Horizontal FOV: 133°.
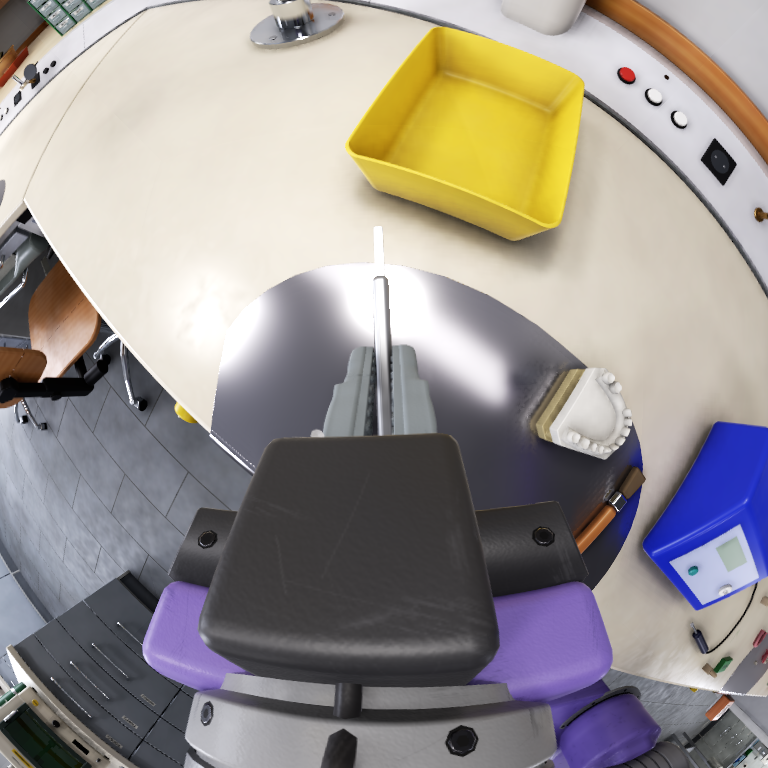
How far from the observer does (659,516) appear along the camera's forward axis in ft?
0.830

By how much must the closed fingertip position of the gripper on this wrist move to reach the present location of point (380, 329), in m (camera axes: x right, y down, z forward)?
(-0.002, -0.015, -0.004)

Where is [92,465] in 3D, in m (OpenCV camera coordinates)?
(-1.508, 0.422, 1.201)

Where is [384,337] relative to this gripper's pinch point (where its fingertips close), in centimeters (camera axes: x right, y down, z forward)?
(0.0, -1.1, -0.5)

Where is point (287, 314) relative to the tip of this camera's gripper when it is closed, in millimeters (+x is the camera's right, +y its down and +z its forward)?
(-82, -47, 99)

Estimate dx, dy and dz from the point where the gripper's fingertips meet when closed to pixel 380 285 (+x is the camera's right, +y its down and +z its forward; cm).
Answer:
(-0.2, -3.8, -0.4)

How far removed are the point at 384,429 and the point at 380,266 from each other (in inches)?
3.35

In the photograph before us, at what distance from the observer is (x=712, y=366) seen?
0.249 m

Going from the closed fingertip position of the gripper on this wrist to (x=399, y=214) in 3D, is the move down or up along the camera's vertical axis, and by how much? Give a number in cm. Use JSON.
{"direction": "up", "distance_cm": 13.7}

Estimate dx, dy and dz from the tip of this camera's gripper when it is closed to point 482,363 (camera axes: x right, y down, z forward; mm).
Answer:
(80, -5, 92)

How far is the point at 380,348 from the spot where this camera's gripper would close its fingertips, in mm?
7

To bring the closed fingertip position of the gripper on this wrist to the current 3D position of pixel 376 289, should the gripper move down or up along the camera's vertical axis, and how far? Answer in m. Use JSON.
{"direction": "up", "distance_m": 0.036}

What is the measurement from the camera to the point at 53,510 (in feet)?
4.019

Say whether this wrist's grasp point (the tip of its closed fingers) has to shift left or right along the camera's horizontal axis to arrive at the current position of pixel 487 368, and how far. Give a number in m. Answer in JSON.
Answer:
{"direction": "right", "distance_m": 0.085}

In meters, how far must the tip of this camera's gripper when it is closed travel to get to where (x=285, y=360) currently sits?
0.129

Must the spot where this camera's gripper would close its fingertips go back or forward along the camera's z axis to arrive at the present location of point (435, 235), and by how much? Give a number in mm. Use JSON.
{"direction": "forward", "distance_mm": 95}

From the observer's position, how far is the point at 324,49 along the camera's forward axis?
0.877ft

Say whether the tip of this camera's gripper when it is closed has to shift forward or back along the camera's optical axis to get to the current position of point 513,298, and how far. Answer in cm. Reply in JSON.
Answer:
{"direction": "forward", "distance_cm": 9.2}
